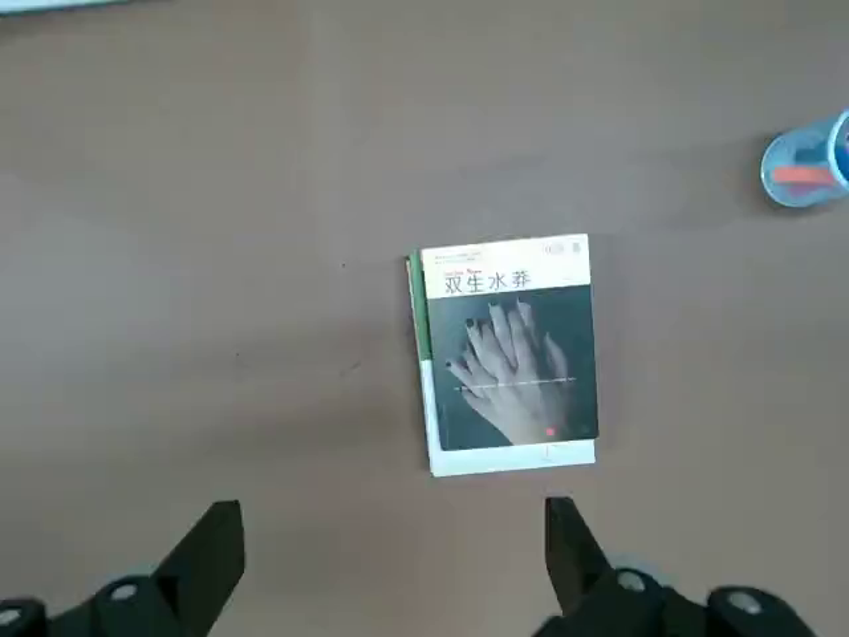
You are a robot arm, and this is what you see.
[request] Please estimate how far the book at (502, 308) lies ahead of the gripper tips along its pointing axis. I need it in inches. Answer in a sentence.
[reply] Projected onto the approach axis, the distance from the fingertips to the book at (502, 308) comes to 14.5 in.
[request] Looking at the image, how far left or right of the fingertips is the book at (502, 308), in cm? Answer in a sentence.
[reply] Taken left-right from the claw, the book at (502, 308) is located 8.4 cm to the right.
